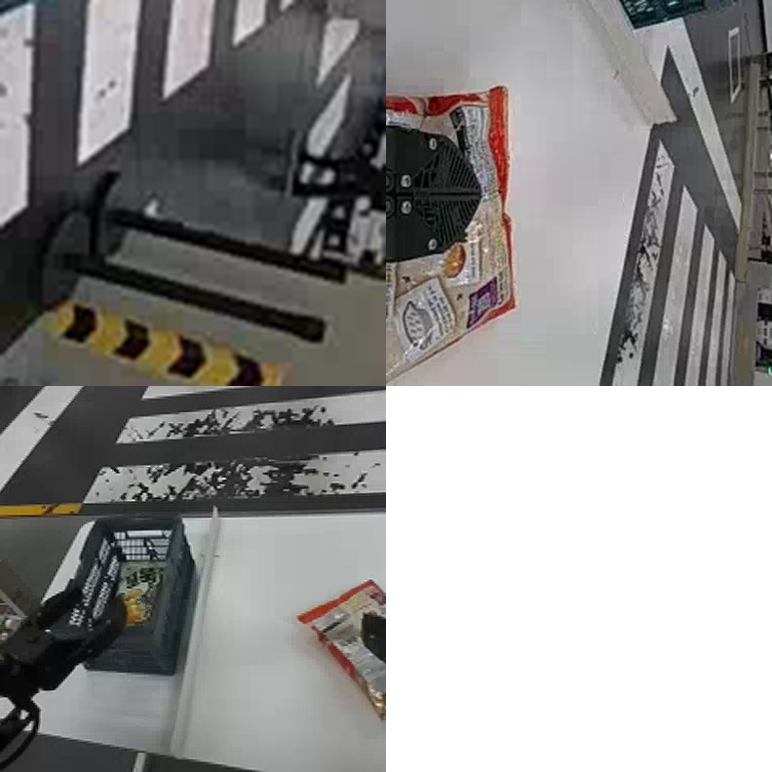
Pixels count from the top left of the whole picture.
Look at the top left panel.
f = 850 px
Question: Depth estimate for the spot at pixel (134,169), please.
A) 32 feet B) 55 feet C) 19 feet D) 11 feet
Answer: D) 11 feet

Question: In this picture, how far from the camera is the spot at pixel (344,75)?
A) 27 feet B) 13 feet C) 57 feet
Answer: A) 27 feet

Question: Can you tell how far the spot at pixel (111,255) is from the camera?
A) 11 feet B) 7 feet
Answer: A) 11 feet

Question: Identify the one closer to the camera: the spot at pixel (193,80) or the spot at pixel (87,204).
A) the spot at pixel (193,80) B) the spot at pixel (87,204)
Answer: B) the spot at pixel (87,204)

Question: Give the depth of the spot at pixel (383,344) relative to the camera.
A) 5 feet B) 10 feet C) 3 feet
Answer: B) 10 feet

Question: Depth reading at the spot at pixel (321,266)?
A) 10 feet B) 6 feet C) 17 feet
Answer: A) 10 feet

